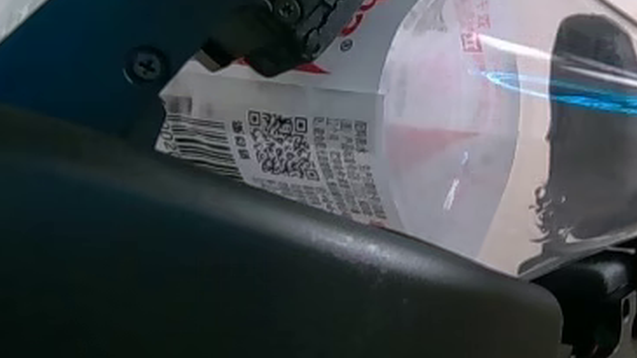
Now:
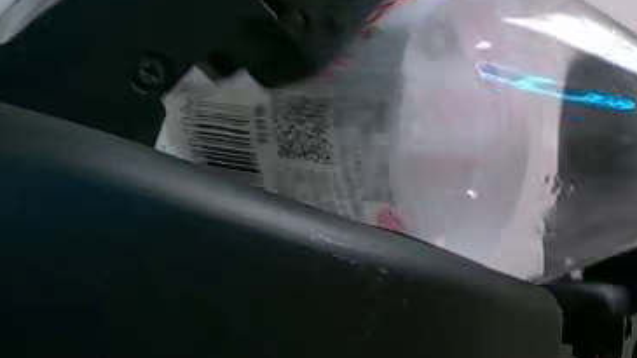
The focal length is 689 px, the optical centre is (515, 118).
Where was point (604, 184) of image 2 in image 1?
moved
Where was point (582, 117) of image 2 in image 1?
moved
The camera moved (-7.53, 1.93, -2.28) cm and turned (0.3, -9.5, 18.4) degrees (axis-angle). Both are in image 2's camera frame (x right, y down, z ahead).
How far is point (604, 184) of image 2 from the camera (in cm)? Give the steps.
Match in image 1: it moved, so can't triangulate
Depth ~ 10.7 cm
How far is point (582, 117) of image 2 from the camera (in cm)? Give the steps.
Match in image 1: it moved, so can't triangulate
Depth ~ 10.6 cm
